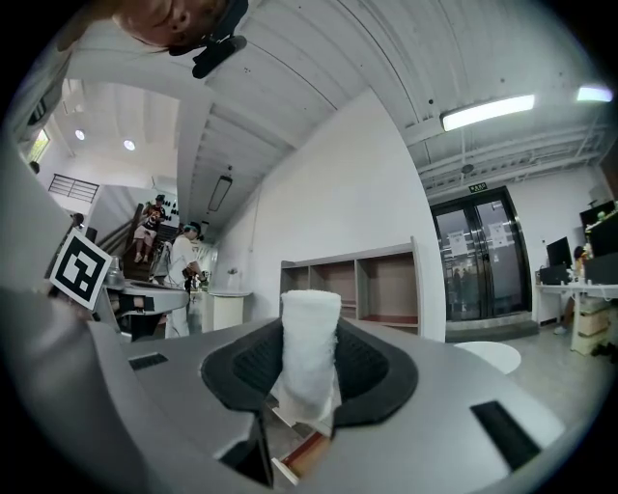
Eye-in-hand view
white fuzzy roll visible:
1
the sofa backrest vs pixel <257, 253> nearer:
can't see any sofa backrest
